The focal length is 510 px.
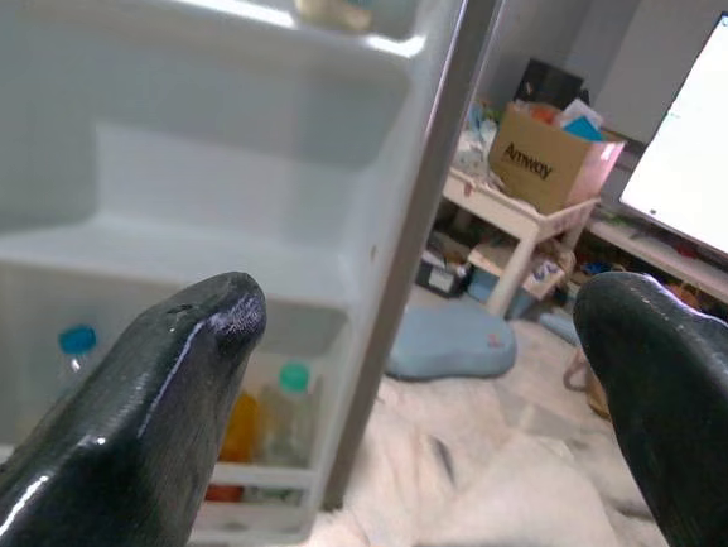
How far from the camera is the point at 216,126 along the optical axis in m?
0.412

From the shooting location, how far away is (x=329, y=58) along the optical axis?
1.249 feet

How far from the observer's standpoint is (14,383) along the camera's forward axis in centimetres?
51.0

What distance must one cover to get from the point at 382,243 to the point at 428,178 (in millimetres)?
64

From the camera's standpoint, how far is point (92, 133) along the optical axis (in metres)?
0.410

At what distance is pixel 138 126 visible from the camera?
1.341ft

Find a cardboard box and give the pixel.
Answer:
(548,159)

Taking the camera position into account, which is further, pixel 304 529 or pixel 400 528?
pixel 400 528

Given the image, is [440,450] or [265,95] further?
[440,450]

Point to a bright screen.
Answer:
(718, 145)

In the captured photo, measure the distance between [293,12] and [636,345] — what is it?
1.035ft

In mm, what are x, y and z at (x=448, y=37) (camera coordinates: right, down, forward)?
(53, -149, 319)

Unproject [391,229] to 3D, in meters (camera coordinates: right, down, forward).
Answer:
(0.021, -0.034, 0.391)

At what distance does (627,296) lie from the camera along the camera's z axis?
86 millimetres

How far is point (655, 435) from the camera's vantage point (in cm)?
7.6

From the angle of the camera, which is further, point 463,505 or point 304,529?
point 463,505

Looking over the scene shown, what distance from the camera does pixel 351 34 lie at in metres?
0.337

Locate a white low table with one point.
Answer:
[505, 229]

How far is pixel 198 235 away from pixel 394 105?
0.202 meters

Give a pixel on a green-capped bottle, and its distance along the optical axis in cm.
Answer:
(285, 412), 55.3 cm

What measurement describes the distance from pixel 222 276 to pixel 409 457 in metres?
1.079
